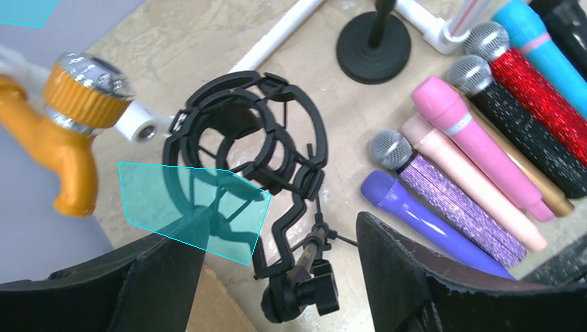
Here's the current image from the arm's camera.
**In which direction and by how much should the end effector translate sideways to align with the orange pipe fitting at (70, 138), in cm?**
left 12.1 cm

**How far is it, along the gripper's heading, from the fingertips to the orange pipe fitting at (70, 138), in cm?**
4.2 cm

